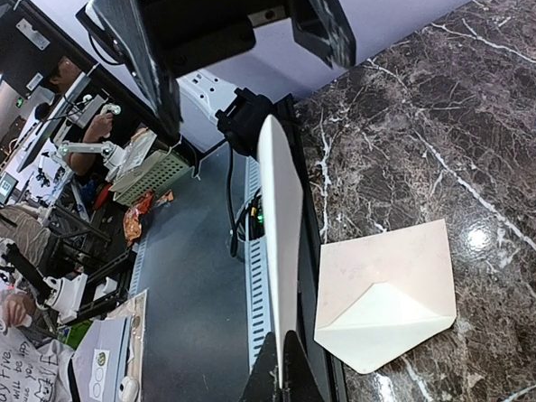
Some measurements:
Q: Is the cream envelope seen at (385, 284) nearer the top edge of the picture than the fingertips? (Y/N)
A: Y.
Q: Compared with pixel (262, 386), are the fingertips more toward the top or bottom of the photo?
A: The fingertips are nearer the top of the photo than pixel (262, 386).
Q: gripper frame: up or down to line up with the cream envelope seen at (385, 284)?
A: It's down in the gripper's frame.
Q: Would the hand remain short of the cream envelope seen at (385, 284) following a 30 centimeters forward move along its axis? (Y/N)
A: N
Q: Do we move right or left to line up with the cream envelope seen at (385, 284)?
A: Pretty sure it's right.
